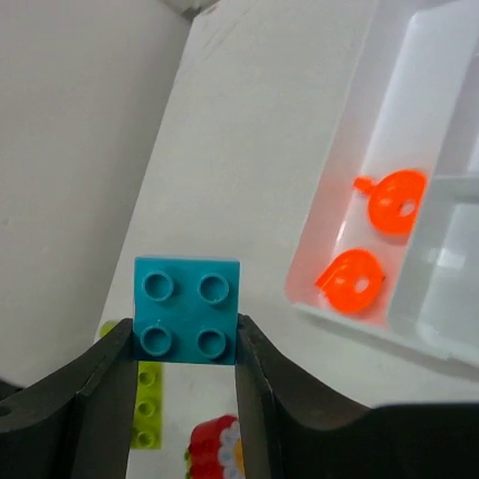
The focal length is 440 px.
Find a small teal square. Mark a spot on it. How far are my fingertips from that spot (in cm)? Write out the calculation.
Where the fingertips would meet: pixel (187, 326), depth: about 14.9 cm
Small teal square: pixel (184, 296), depth: about 13.2 cm
Ahead = object depth - fingertip depth = 13.2 - 14.9 = -1.7 cm
Right of the fingertips: about 0.0 cm
Down from the fingertips: about -1.1 cm
Distance = sqrt(ahead^2 + right^2 + down^2) = sqrt((-1.7)^2 + 0.0^2 + (-1.1)^2) = 2.0 cm
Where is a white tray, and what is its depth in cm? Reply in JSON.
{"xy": [450, 64], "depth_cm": 31.8}
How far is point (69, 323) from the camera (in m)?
0.748
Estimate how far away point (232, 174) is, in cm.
51.1
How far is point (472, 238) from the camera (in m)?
0.271
